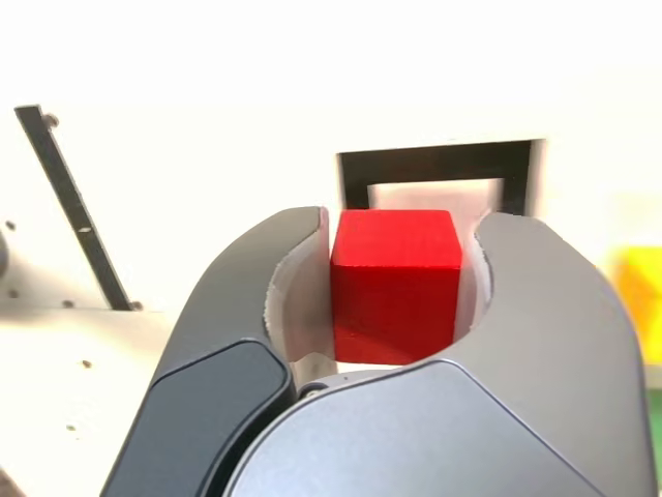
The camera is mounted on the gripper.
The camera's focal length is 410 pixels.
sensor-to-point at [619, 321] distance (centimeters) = 7
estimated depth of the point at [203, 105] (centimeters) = 21
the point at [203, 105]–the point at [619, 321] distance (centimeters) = 20
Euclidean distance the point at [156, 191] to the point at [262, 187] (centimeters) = 7
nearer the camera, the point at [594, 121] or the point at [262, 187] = point at [594, 121]
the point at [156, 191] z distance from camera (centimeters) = 24
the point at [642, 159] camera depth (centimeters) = 18
